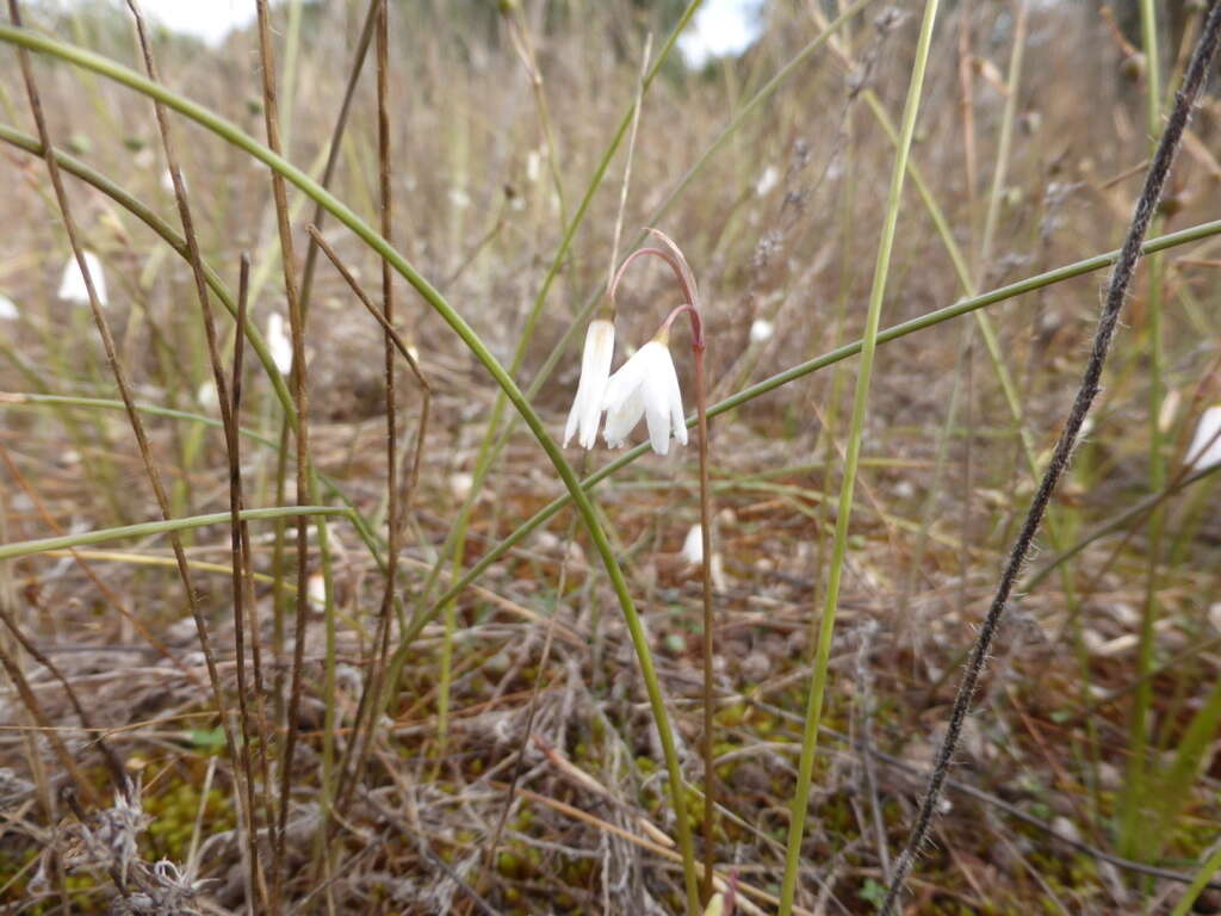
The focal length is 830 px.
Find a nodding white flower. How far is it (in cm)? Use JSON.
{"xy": [592, 384], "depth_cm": 7.9}
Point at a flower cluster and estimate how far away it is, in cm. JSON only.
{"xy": [634, 373], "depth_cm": 8.0}
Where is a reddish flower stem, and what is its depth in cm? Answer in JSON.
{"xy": [706, 512], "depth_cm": 7.4}
